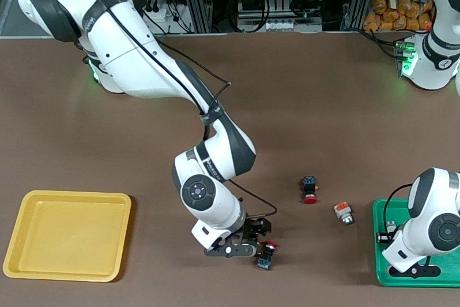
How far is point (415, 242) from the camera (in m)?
0.741
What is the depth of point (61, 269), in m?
1.071
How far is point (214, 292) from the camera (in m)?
1.048
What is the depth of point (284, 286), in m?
1.046
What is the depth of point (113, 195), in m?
1.128
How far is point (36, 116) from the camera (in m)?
1.258
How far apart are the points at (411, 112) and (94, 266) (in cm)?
109.1
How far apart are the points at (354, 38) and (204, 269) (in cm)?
96.0
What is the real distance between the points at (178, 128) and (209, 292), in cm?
54.2
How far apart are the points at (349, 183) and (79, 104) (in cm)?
93.0
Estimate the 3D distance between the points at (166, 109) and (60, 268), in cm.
58.7
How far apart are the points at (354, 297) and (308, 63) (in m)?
0.794
